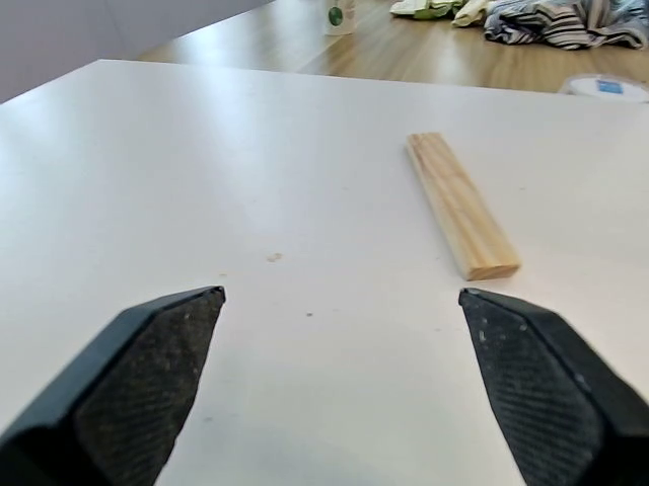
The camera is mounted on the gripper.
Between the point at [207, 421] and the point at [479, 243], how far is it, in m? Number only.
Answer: 0.151
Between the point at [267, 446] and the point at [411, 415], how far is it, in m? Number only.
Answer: 0.054
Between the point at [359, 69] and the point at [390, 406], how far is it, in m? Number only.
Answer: 0.447
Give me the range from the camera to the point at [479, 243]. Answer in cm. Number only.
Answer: 16.3
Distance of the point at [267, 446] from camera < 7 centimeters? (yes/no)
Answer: no
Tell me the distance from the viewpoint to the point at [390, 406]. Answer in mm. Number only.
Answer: 118
